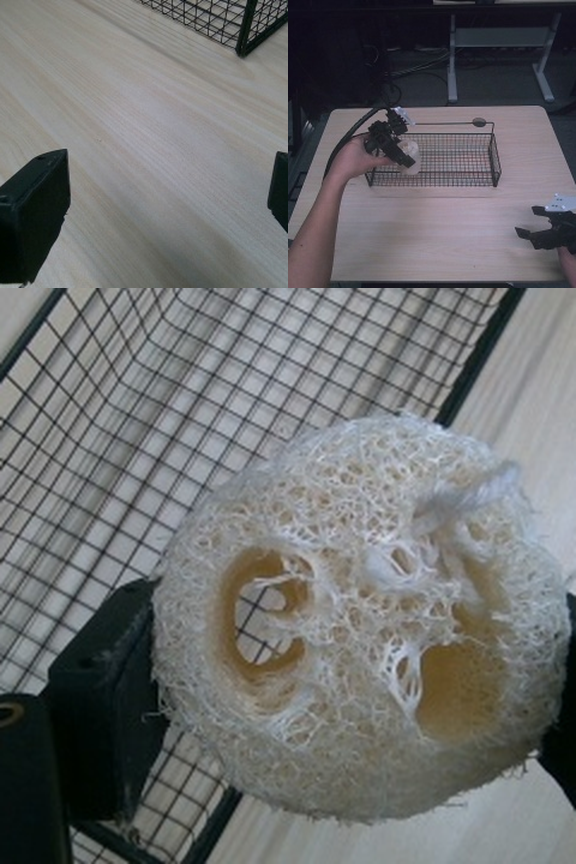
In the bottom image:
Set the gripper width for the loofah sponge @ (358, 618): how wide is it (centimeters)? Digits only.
6.2
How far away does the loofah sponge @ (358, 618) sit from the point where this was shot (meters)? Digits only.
0.075
